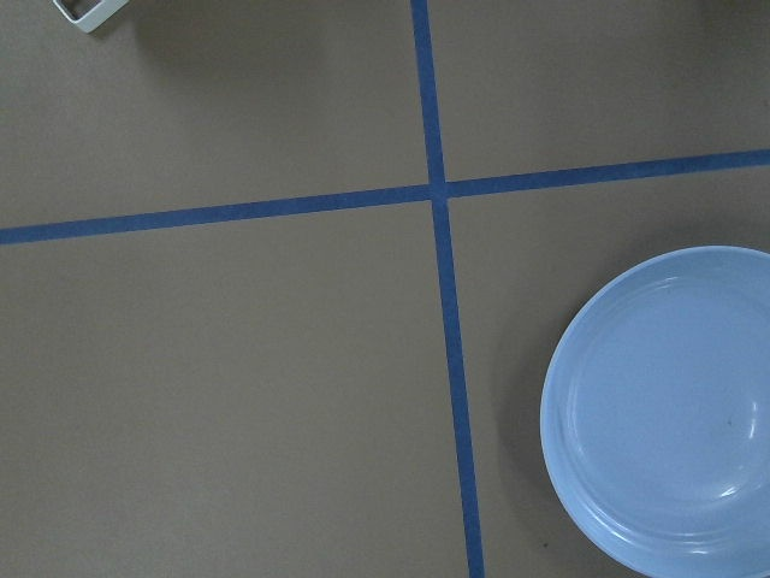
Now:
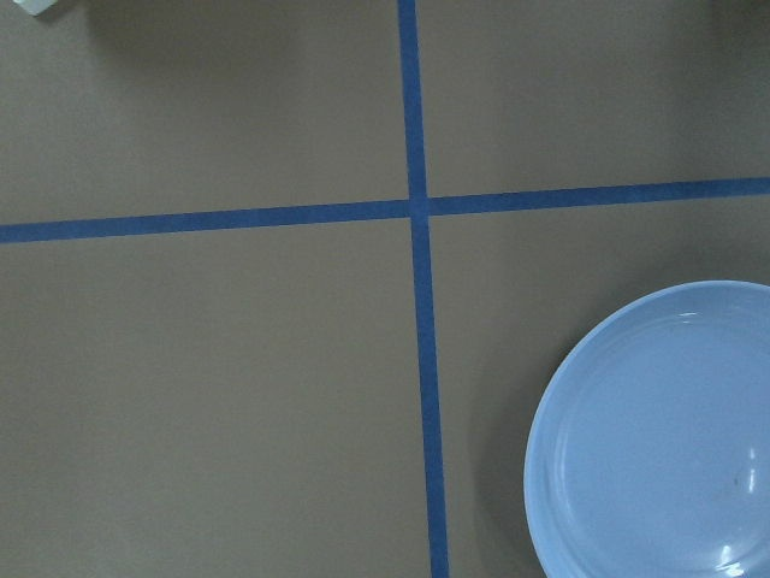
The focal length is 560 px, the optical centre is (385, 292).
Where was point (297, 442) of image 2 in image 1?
[340, 402]
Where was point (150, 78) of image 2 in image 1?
[195, 85]
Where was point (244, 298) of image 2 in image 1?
[288, 277]
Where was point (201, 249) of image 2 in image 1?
[248, 236]
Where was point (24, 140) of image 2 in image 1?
[86, 145]
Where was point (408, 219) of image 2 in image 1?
[429, 202]
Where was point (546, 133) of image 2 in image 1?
[552, 118]
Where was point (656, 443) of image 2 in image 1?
[657, 392]
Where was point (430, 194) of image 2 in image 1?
[448, 178]
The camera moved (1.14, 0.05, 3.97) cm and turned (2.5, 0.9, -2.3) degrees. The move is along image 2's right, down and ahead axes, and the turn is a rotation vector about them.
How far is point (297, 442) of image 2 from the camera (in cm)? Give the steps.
Match in image 1: (340, 402)
Lens distortion: small
Without the rotation = (340, 402) rotated by (-2.5, -0.9, 2.3) degrees = (326, 426)
Disparity in x = 326 - 297 = 29 px
Pixels from centre = 326 - 385 = -59 px
Depth = (focal length * move right - pixels from centre * move ahead) / disparity = (560 * 1.14 - (-59) * 3.97) / 29 = (638.4 - (-234.23)) / 29 = 872.63 / 29 = 30.1 cm
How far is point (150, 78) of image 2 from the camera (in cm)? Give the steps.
Match in image 1: (195, 85)
Lens distortion: small
Without the rotation = (195, 85) rotated by (-2.5, -0.9, 2.3) degrees = (196, 104)
Disparity in x = 196 - 150 = 46 px
Pixels from centre = 196 - 385 = -189 px
Depth = (focal length * move right - pixels from centre * move ahead) / disparity = (560 * 1.14 - (-189) * 3.97) / 46 = (638.4 - (-750.33)) / 46 = 1388.73 / 46 = 30.2 cm
